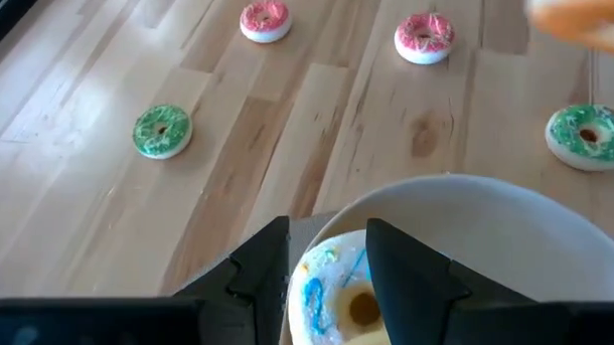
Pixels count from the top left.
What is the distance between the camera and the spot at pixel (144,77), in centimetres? 31.7 centimetres.
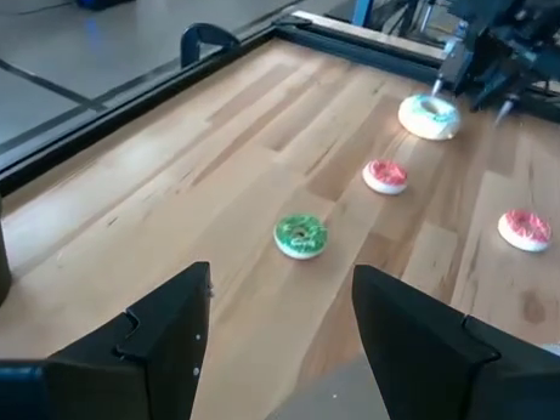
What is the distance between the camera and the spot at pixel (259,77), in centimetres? 62.3 centimetres.
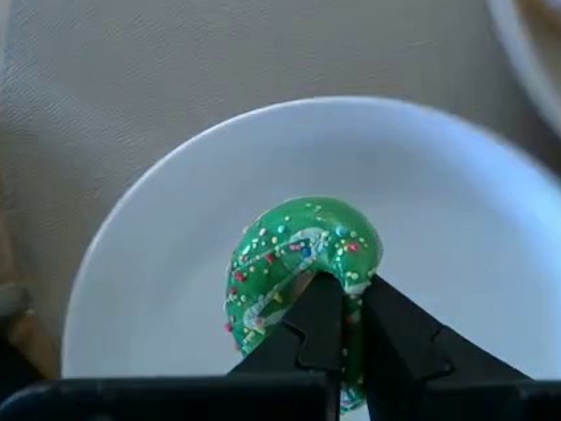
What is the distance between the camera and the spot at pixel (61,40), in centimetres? 17.4 centimetres.
